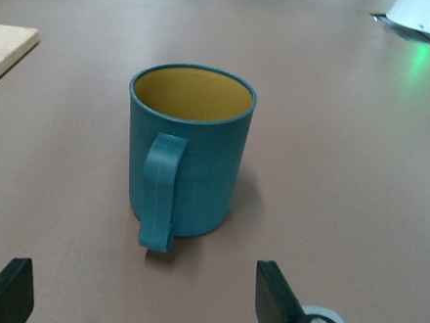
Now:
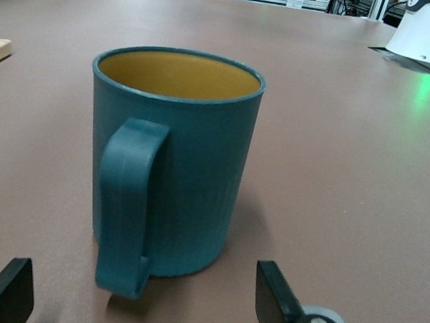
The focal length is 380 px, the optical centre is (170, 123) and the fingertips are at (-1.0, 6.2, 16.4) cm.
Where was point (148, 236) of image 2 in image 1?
[173, 211]
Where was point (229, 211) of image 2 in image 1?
[230, 191]
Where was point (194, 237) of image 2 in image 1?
[205, 209]
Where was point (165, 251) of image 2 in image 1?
[184, 219]
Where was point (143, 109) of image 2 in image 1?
[168, 127]
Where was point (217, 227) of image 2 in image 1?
[221, 202]
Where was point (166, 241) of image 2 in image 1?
[185, 212]
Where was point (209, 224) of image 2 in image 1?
[216, 200]
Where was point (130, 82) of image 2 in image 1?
[158, 104]
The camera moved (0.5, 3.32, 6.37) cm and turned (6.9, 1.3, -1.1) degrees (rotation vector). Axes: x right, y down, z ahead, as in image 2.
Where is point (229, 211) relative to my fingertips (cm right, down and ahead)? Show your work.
Same point in image 1: (230, 191)
Lens distortion: small
Corrected for the turn = (230, 191) rotated by (-6.9, -1.3, 1.1) degrees = (221, 240)
Shift in y = 240 - 211 = 29 px
Pixels from centre = 240 - 123 = 117 px
Depth = (focal length × move down - pixels from centre × move ahead) / shift = (380 × 3.32 - 117 × 6.37) / 29 = (1261.6 - 745.29) / 29 = 516.31 / 29 = 17.8 cm
Right of the camera = (x - centre x) × depth / focal length = (229 - 170) × 17.8 / 380 = 2.8 cm
Down from the camera = (y - centre y) × depth / focal length = (211 - 123) × 17.8 / 380 = 4.1 cm
From the fingertips = (right, down, depth) - fingertips = (2.8, 4.1, 17.8) - (-1.0, 6.2, 16.4) = (3.8, -2.1, 1.4) cm
If I closed now, would that point be between the fingertips? no
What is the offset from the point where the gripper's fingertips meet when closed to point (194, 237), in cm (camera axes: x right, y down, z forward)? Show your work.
Same point in image 1: (205, 209)
Lens distortion: small
Corrected for the turn = (205, 209) rotated by (-6.9, -1.3, 1.1) degrees = (195, 259)
Shift in y = 259 - 237 = 22 px
Pixels from centre = 259 - 123 = 136 px
Depth = (focal length × move down - pixels from centre × move ahead) / shift = (380 × 3.32 - 136 × 6.37) / 22 = (1261.6 - 866.32) / 22 = 395.28 / 22 = 18.0 cm
Right of the camera = (x - centre x) × depth / focal length = (194 - 170) × 18.0 / 380 = 1.1 cm
Down from the camera = (y - centre y) × depth / focal length = (237 - 123) × 18.0 / 380 = 5.4 cm
From the fingertips = (right, down, depth) - fingertips = (1.1, 5.4, 18.0) - (-1.0, 6.2, 16.4) = (2.1, -0.8, 1.6) cm
If I closed now, would that point be between the fingertips? no
